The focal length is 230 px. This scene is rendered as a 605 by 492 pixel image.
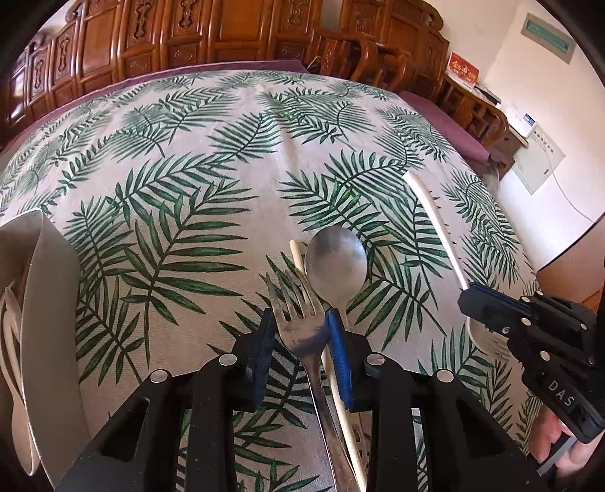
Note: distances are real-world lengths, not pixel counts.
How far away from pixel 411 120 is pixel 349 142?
23.4 centimetres

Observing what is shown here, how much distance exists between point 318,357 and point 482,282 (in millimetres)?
191

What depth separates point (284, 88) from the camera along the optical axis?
0.314 metres

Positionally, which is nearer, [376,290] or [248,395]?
[248,395]

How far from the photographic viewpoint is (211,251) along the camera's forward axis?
0.147m

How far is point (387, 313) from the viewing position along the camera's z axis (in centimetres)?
14.9

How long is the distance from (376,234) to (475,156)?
0.953 meters

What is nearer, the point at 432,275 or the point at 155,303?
the point at 155,303

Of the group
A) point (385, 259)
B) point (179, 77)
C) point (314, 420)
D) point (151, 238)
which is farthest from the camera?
point (179, 77)

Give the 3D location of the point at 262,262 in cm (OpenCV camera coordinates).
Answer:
(-2.6, 0.3, 15.0)

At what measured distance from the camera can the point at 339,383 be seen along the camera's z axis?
0.077 metres

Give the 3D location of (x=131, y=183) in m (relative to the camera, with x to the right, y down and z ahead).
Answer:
(-0.155, -0.067, 0.161)

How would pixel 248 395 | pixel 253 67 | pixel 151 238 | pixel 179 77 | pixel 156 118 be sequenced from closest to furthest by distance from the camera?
1. pixel 248 395
2. pixel 151 238
3. pixel 156 118
4. pixel 179 77
5. pixel 253 67

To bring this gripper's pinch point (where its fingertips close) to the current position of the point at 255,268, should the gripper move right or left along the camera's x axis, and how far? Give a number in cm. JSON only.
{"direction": "left", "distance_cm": 3.0}

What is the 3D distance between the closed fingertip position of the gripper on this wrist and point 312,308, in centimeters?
0.9

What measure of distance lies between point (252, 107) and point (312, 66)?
739 mm

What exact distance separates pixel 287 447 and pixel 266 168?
0.210 metres

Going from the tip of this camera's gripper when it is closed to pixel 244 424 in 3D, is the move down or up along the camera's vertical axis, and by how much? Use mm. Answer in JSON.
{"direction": "down", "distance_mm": 55}

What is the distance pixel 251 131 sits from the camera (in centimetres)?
22.5

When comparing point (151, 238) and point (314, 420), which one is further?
point (151, 238)

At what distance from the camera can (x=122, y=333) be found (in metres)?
0.106

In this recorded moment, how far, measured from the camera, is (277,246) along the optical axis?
0.520 ft

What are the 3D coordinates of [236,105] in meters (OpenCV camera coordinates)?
(-0.089, -0.206, 0.257)

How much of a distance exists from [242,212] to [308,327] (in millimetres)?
97

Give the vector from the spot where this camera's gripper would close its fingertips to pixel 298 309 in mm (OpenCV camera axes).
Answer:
(-2, -4, 8)

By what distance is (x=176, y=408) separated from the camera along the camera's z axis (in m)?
0.059

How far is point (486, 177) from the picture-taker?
3.611 feet
